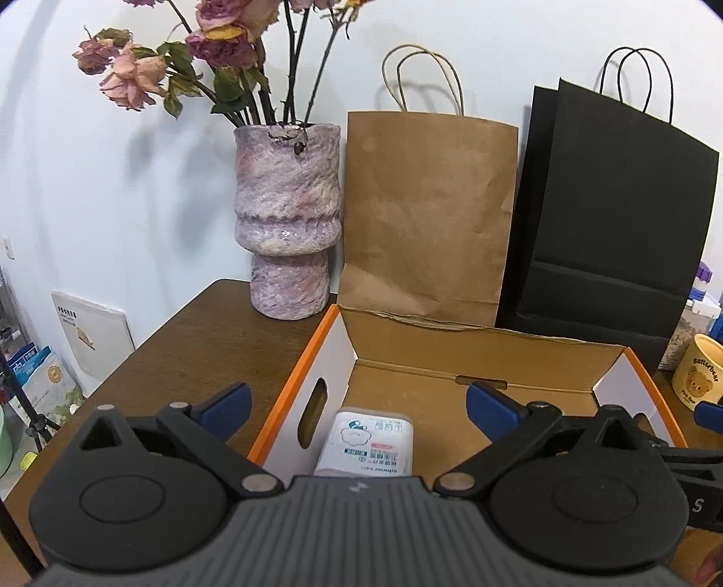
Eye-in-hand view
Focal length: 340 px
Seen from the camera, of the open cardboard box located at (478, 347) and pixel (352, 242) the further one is pixel (352, 242).
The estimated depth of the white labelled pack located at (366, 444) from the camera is 21.8cm.
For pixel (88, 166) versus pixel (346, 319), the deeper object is pixel (88, 166).
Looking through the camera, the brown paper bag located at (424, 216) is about 37.8cm away.
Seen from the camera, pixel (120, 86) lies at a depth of 21.0cm.
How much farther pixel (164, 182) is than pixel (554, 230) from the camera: 19.4cm.
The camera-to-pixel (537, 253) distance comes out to 32.1cm.
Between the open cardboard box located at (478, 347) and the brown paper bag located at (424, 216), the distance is 16.1cm.
